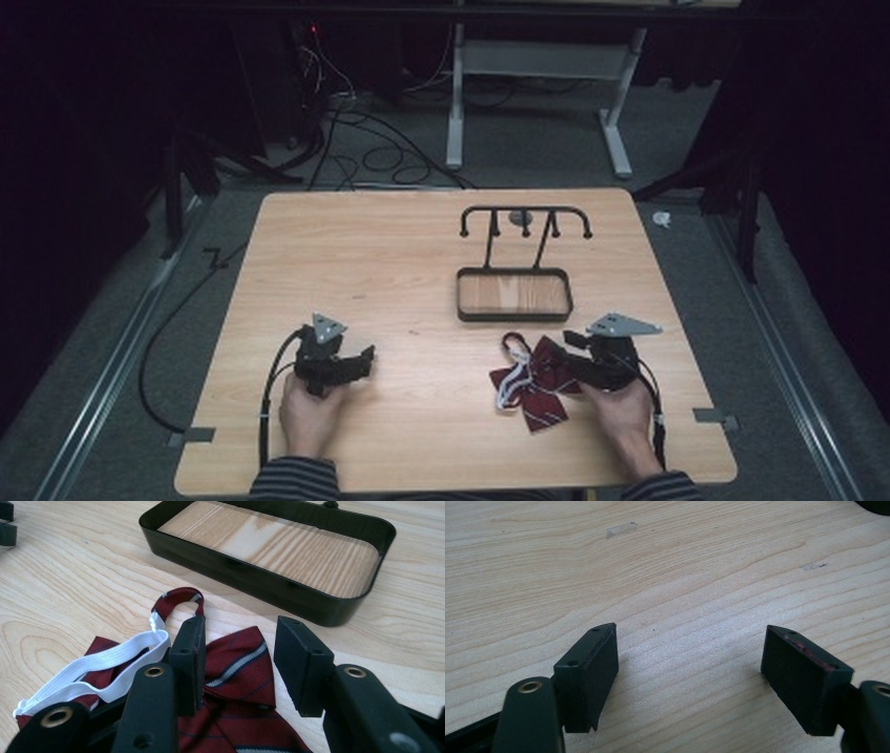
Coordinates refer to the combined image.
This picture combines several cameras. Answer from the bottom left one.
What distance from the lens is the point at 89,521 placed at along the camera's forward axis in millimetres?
275

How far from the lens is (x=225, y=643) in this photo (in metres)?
0.150

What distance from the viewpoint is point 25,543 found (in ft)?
0.850

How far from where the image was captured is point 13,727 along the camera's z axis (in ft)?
0.459

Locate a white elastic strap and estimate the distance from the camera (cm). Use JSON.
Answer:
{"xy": [104, 659], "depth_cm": 13.0}

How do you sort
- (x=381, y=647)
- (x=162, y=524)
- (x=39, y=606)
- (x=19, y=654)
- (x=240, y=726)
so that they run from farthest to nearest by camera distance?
(x=162, y=524)
(x=39, y=606)
(x=19, y=654)
(x=381, y=647)
(x=240, y=726)

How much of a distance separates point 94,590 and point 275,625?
161 mm

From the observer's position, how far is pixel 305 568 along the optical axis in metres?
0.182

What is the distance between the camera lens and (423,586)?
17.3 cm

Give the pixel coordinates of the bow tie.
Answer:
(236, 659)

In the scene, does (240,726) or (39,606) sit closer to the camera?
(240,726)

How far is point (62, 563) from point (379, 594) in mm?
292

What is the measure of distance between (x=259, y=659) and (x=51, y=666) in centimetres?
14.7

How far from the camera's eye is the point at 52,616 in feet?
0.624

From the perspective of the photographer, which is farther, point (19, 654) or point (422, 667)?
point (19, 654)

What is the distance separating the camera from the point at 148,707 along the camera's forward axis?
0.055 m

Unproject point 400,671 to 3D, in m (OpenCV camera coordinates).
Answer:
(0.109, 0.027, 0.138)

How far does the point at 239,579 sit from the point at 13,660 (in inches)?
7.05

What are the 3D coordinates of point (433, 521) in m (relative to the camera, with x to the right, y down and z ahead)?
(0.201, -0.100, 0.216)
